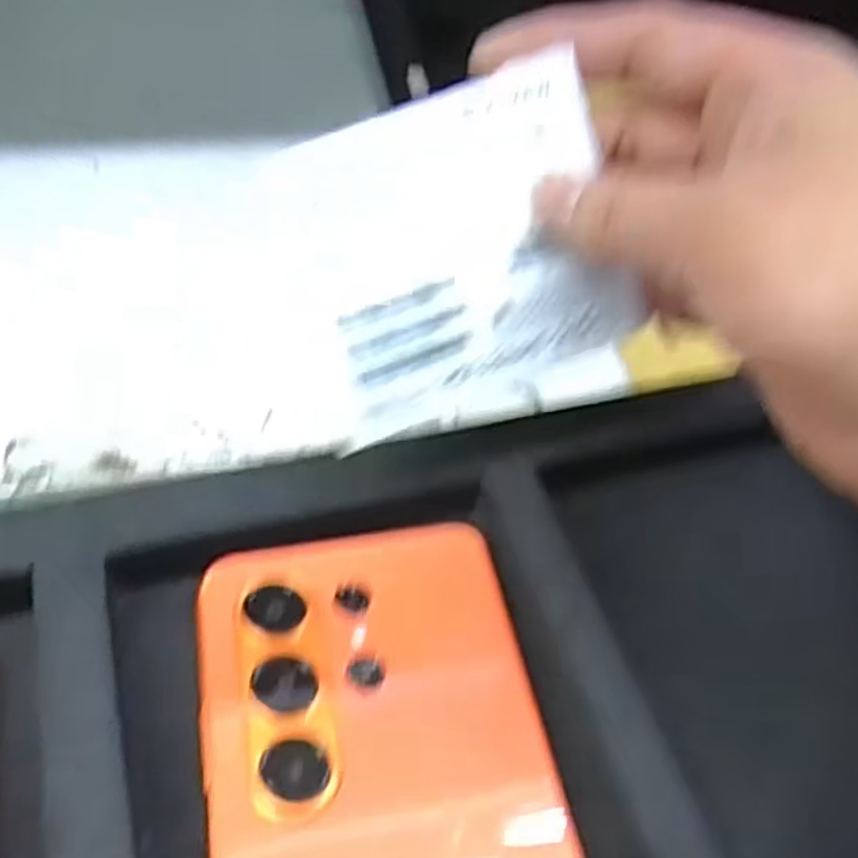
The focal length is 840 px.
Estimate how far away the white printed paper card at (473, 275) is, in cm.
20.3
